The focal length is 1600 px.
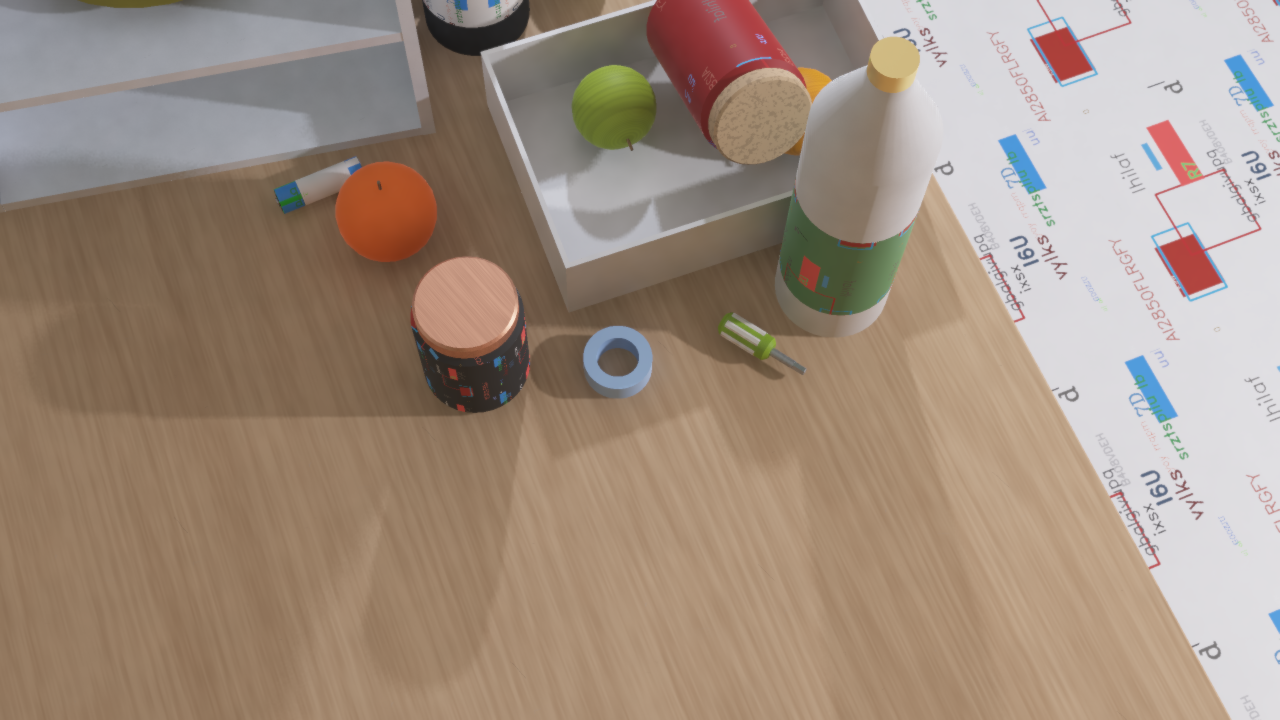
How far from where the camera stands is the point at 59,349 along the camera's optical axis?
1.218 meters

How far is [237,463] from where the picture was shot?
3.882ft

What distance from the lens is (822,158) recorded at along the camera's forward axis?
102.5 cm

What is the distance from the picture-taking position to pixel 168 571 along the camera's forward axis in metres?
1.150

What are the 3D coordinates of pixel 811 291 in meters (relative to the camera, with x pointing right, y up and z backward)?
(0.126, 0.050, -1.175)

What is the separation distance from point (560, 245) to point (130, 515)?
370 millimetres

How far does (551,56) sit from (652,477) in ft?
1.148

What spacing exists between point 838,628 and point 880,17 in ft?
3.809

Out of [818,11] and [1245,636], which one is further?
[1245,636]

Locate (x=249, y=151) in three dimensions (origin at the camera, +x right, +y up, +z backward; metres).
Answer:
(-0.311, 0.166, -1.278)

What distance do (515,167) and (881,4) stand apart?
3.237ft

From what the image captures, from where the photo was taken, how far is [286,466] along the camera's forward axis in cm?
118.3

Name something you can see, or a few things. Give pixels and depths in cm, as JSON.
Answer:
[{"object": "battery", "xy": [315, 185], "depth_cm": 125.6}]

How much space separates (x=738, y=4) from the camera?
1.216 metres

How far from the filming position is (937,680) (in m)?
1.127

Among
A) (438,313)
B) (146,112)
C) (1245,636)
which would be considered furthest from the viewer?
(1245,636)

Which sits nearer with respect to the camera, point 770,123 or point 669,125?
point 770,123

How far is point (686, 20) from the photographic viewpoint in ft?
3.975
